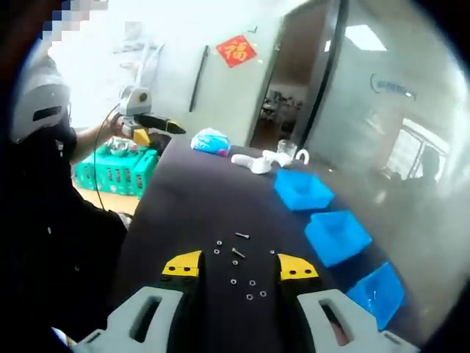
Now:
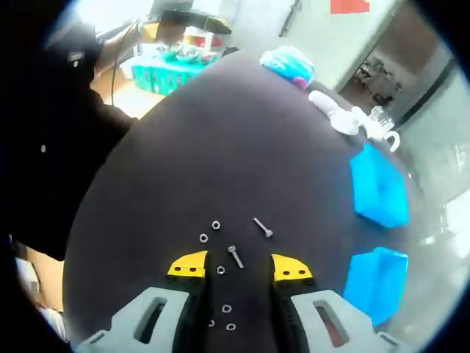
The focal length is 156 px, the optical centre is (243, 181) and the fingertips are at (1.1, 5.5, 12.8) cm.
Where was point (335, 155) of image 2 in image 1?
[262, 188]
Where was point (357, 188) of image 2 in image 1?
[285, 199]
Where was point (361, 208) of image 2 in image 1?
[293, 207]
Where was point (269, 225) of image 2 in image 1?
[244, 233]
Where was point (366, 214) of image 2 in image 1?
[299, 208]
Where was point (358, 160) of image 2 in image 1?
[277, 183]
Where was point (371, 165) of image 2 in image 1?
[289, 181]
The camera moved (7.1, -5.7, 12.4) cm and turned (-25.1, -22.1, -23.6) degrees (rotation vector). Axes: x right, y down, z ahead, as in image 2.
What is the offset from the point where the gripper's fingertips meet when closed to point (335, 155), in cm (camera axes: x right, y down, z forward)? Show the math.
In image 1: (262, 188)
Lens distortion: too large to triangulate
Depth by eye ≈ 24.4 cm
Right of the camera ≈ 16.5 cm
Down from the camera ≈ -4.7 cm
Offset = (right, down, depth) − fingertips = (16.5, -4.7, 24.4) − (1.1, 5.5, 12.8) = (15.4, -10.2, 11.6) cm
Is that point where the fingertips would close? no
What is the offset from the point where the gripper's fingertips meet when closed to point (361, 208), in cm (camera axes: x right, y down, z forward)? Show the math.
In image 1: (293, 207)
Lens distortion: too large to triangulate
Depth by eye ≈ 19.3 cm
Right of the camera ≈ 18.7 cm
Down from the camera ≈ 4.2 cm
Offset = (right, down, depth) − fingertips = (18.7, 4.2, 19.3) − (1.1, 5.5, 12.8) = (17.6, -1.3, 6.5) cm
Is that point where the fingertips would close? no
